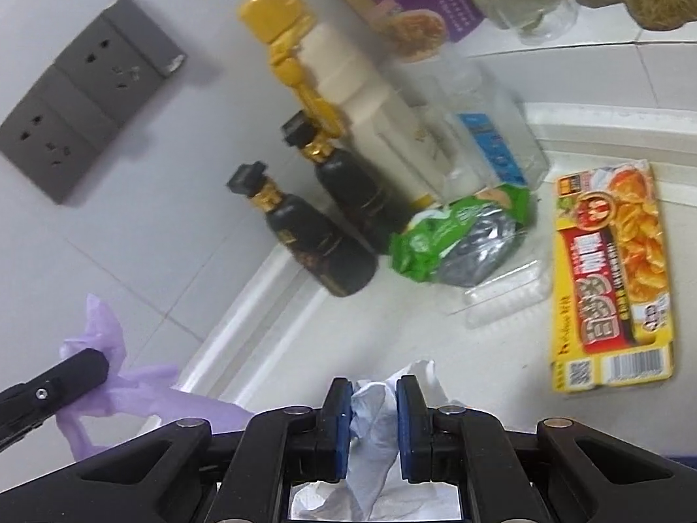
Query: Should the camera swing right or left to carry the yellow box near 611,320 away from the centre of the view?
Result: left
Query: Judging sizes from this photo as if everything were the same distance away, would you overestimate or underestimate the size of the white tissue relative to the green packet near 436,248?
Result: overestimate
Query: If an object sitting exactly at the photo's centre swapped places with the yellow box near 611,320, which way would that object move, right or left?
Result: right
